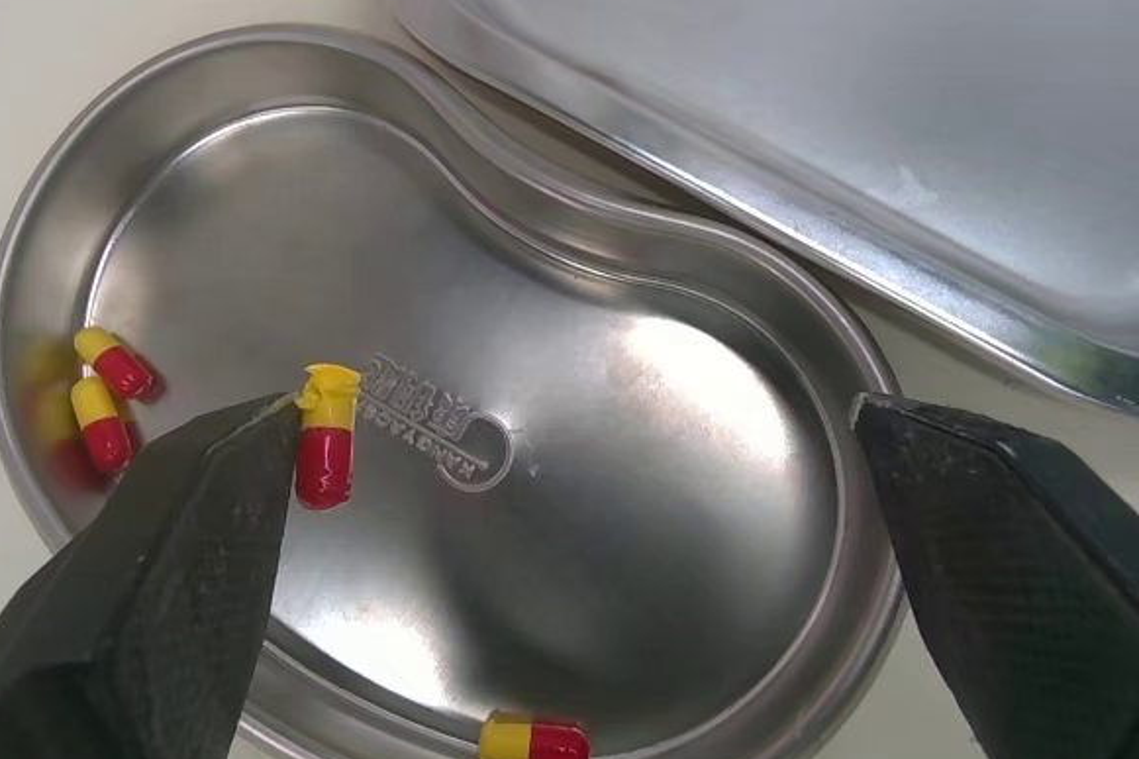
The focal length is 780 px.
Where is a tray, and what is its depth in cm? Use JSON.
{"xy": [610, 522], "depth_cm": 14.8}
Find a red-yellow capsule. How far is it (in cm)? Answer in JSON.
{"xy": [108, 444], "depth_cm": 15.1}
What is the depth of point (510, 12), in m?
0.184
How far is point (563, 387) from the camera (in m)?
0.159
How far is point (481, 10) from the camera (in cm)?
17.7
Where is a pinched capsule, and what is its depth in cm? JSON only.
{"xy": [518, 742], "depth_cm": 13.2}
